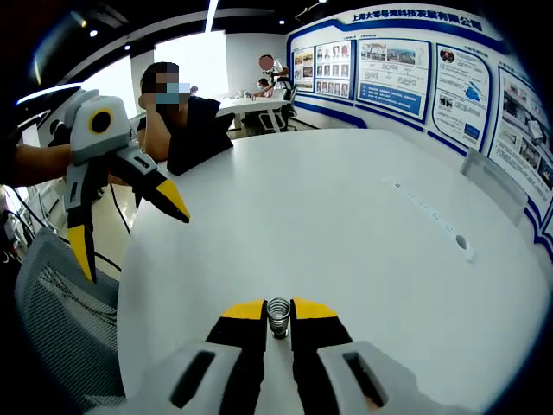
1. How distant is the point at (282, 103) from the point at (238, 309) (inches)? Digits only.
86.2
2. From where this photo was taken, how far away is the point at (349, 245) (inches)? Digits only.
9.7
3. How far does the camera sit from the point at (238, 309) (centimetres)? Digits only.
8.6
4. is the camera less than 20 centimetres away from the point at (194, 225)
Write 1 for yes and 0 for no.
0
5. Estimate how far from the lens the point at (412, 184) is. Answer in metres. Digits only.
0.387
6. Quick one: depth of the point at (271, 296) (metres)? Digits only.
0.192
